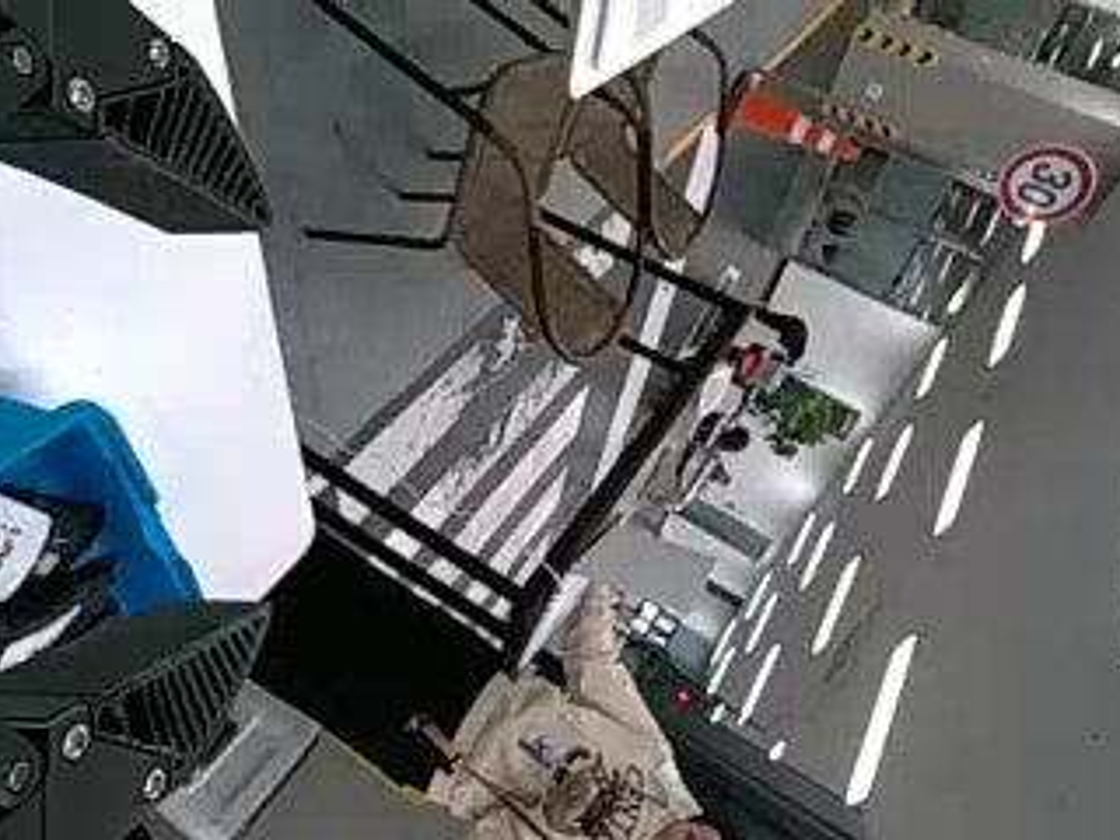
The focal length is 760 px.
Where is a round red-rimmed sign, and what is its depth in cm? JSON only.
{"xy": [1048, 180], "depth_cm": 410.1}
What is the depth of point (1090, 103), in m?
6.55
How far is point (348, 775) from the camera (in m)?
2.49
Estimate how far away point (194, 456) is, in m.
0.65
